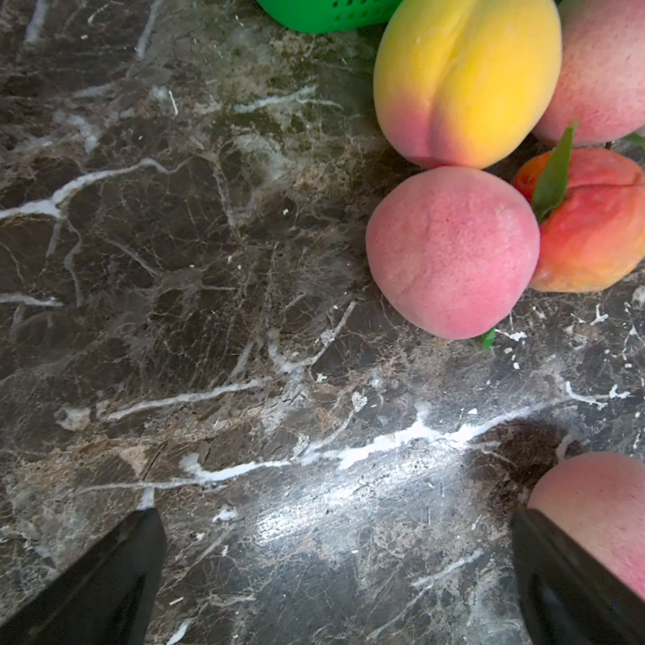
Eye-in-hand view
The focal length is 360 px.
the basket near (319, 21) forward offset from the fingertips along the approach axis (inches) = 6.8
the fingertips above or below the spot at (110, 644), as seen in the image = above
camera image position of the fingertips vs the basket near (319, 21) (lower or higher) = lower
